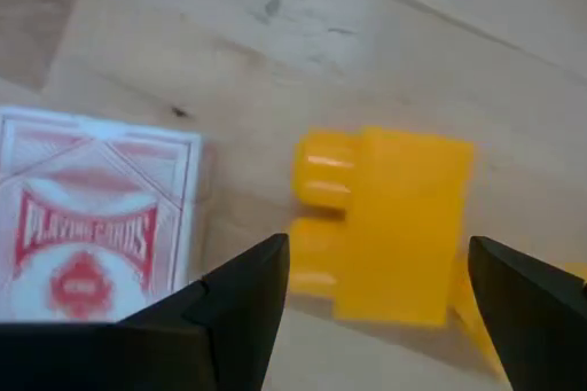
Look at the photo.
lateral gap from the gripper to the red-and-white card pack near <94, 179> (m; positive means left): 0.094
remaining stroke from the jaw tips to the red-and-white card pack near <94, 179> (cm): 2.1
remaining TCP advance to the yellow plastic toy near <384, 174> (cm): 1.9
